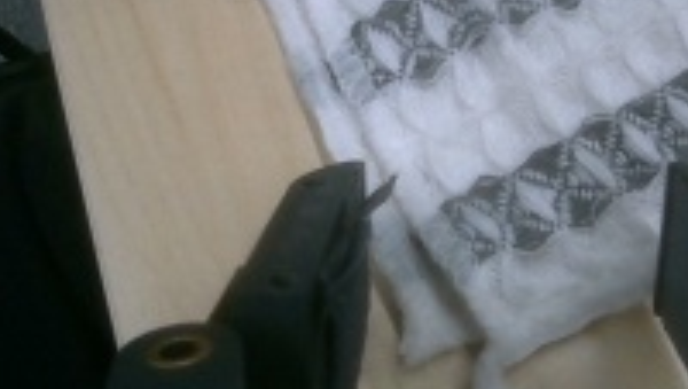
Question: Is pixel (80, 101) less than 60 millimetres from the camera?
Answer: no

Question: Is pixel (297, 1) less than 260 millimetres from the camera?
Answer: yes

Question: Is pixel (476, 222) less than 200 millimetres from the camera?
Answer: yes

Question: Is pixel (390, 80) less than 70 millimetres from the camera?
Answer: no

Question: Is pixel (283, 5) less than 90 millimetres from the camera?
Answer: no

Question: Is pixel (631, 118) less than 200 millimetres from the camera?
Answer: yes

